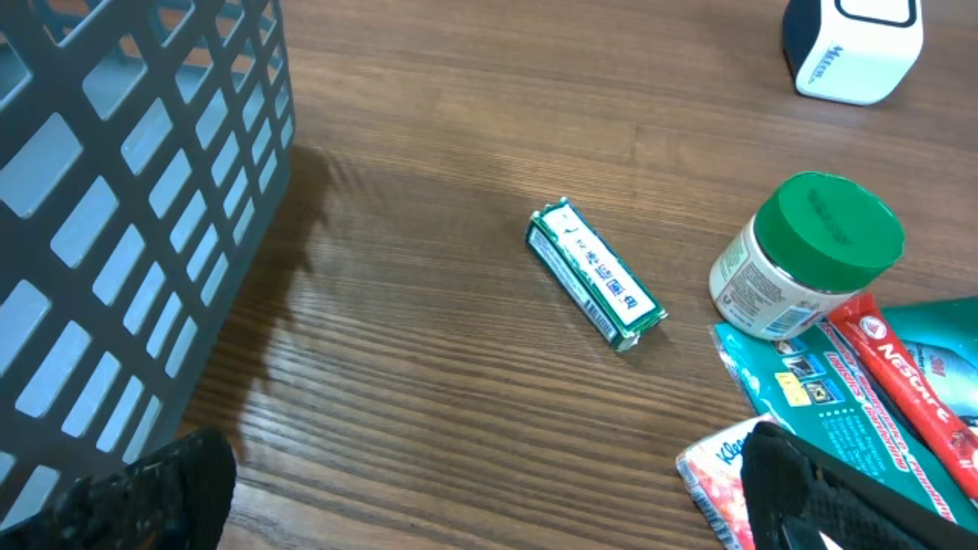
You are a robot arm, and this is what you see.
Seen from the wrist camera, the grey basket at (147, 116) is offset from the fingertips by 4.5 in to the left.
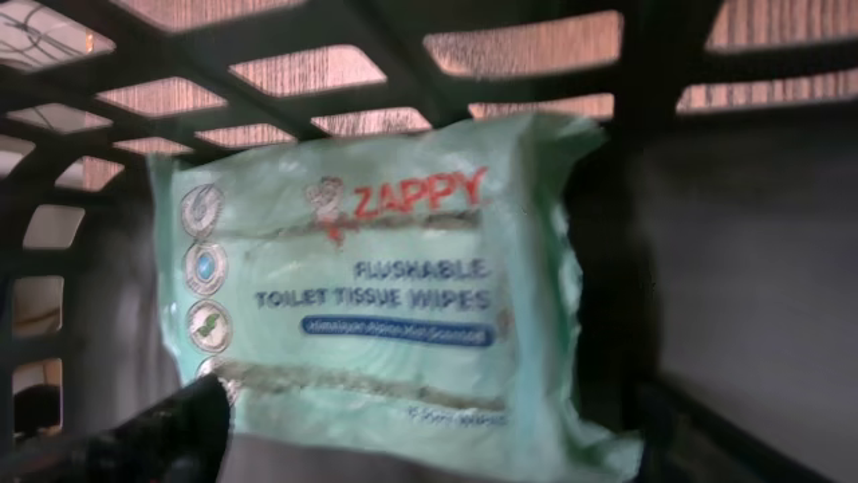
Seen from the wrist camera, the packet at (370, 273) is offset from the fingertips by 0.5 in to the left.
